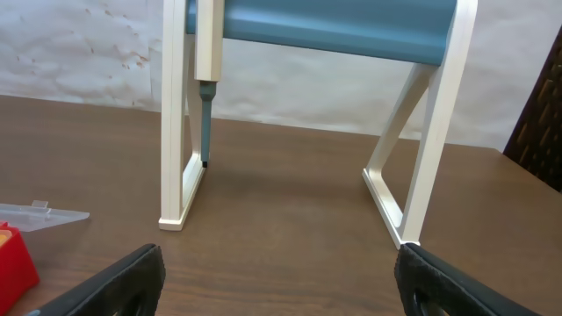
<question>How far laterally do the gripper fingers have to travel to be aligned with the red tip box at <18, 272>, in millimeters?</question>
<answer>About 216 millimeters to the left.</answer>
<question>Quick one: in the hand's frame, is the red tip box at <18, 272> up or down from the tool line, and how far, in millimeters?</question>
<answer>It's 119 millimeters down.</answer>
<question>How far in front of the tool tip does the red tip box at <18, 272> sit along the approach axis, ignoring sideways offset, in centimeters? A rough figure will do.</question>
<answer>That'd be 9 centimeters.</answer>
